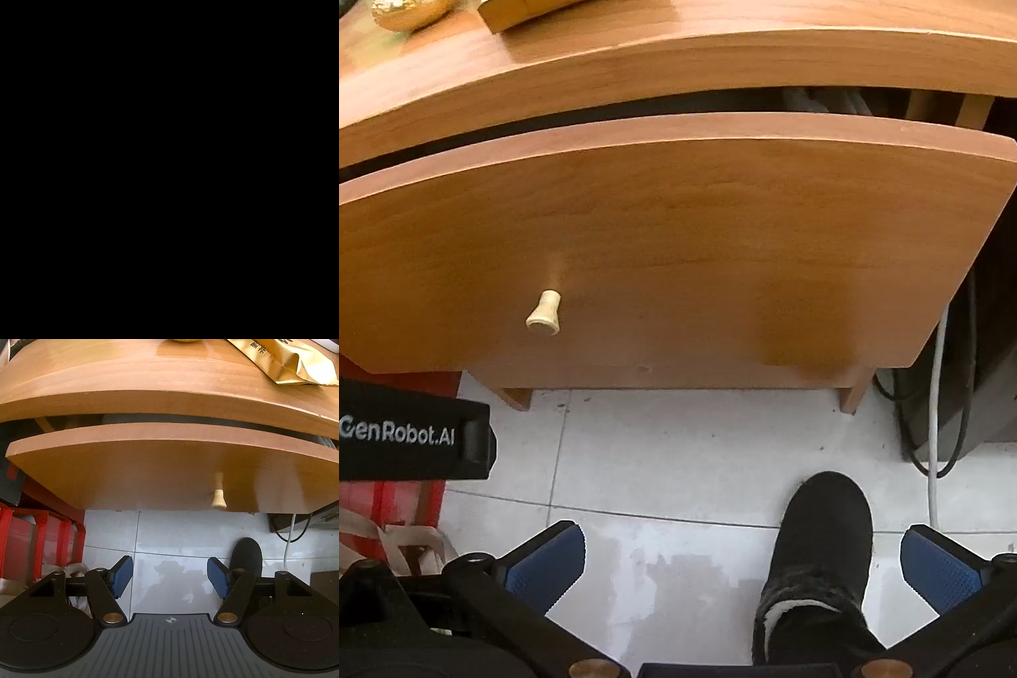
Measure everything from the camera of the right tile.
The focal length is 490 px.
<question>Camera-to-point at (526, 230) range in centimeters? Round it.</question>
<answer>18 cm</answer>
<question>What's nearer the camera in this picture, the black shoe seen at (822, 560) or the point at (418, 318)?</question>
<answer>the point at (418, 318)</answer>
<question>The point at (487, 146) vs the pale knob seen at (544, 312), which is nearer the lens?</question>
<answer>the point at (487, 146)</answer>
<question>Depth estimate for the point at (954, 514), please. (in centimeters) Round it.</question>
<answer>45 cm</answer>
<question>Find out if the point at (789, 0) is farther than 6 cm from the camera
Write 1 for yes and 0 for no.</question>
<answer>1</answer>
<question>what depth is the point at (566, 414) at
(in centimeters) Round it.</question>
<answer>58 cm</answer>
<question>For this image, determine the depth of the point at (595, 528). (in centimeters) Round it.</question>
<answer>51 cm</answer>
